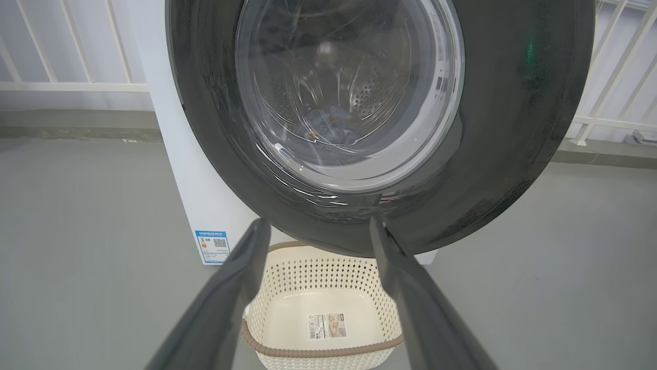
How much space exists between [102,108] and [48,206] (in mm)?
684

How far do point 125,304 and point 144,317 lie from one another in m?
0.059

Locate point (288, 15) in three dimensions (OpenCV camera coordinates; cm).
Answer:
(-5.7, -24.4, 36.3)

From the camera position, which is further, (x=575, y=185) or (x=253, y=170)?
(x=575, y=185)

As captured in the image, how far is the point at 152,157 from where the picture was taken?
1034 millimetres

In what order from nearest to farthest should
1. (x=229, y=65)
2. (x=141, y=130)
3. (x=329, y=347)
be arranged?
(x=229, y=65) → (x=329, y=347) → (x=141, y=130)

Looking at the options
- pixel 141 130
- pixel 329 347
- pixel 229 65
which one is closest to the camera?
pixel 229 65

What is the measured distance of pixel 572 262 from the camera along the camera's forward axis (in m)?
0.699

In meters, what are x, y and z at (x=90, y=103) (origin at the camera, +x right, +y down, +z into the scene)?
(-1.169, -0.384, 1.186)

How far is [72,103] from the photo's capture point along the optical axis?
1180mm

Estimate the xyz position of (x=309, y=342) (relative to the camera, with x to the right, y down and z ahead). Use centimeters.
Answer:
(-3.4, 31.1, 47.7)

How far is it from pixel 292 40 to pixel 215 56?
119mm

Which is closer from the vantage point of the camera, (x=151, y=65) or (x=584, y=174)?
(x=151, y=65)

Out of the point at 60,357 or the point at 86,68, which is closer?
the point at 60,357

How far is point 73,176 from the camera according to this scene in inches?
34.86

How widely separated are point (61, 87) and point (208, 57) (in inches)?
52.81

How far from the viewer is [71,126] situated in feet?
3.485

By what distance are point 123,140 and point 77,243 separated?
2.198 feet

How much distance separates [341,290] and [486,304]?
33.9cm

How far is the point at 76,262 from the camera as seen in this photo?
23.14 inches

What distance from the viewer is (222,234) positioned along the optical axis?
0.551m

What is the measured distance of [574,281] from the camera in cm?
63.9

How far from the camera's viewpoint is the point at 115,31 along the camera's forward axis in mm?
1009
